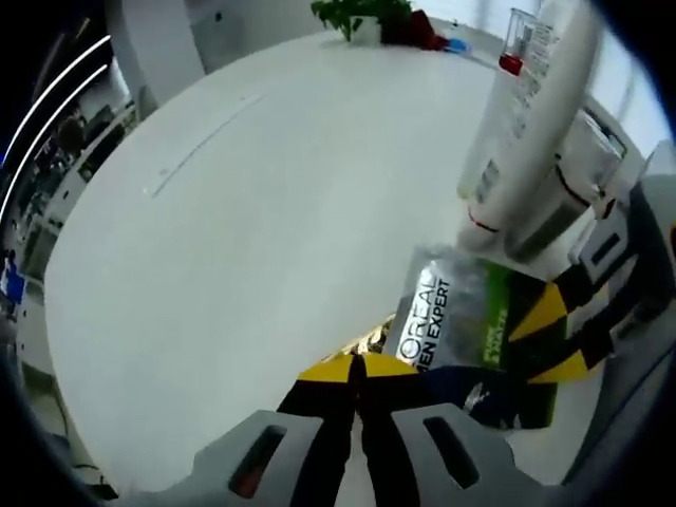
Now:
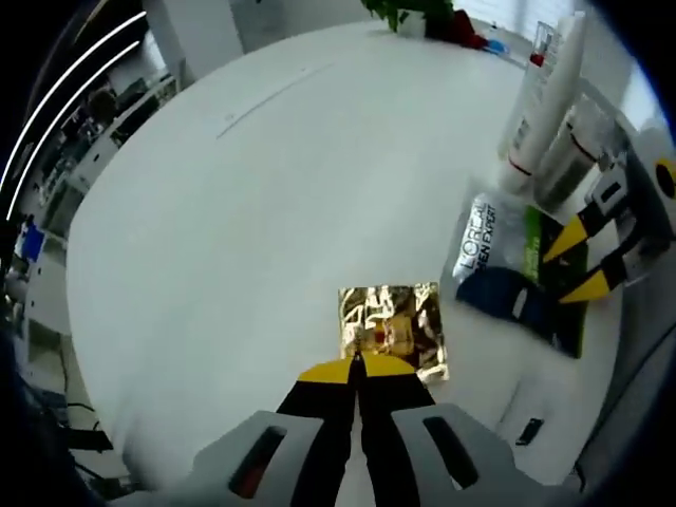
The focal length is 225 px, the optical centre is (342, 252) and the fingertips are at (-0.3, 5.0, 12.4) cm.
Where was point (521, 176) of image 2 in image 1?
[486, 233]
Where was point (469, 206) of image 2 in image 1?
[414, 285]
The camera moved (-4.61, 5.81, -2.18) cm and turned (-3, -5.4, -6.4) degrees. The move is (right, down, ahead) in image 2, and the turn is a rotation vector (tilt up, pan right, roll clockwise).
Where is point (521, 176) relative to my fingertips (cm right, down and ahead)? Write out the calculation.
In image 1: (486, 233)
Lens distortion: too large to triangulate
Estimated depth ≈ 14.0 cm
Right of the camera ≈ 15.5 cm
Down from the camera ≈ -6.5 cm
Offset = (right, down, depth) − fingertips = (15.5, -6.5, 14.0) − (-0.3, 5.0, 12.4) = (15.8, -11.5, 1.6) cm
Between the fingers? no
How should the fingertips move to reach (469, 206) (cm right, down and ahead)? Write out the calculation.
In image 1: (414, 285)
Lens distortion: too large to triangulate
Estimated depth ≈ 16.0 cm
Right of the camera ≈ 10.4 cm
Down from the camera ≈ -3.7 cm
Offset = (right, down, depth) − fingertips = (10.4, -3.7, 16.0) − (-0.3, 5.0, 12.4) = (10.7, -8.7, 3.6) cm
Between the fingers? no
